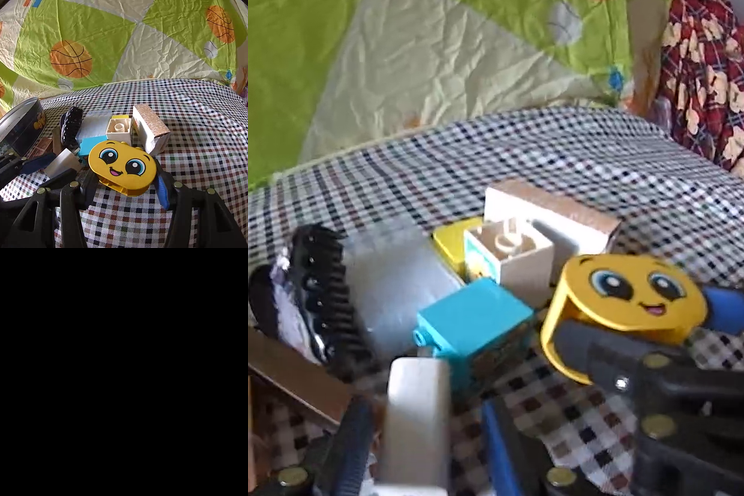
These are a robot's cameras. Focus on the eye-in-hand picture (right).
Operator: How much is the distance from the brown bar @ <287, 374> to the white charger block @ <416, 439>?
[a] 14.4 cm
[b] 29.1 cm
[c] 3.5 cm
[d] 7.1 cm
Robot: [d]
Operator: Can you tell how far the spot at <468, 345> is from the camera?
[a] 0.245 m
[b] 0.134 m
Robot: [b]
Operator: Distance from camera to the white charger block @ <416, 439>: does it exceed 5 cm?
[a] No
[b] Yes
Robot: [b]
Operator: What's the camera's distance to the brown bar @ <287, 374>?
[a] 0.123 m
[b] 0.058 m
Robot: [a]
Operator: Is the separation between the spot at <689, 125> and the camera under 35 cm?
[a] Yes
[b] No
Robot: [b]
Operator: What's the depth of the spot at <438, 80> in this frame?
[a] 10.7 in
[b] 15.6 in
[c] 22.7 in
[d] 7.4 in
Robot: [b]
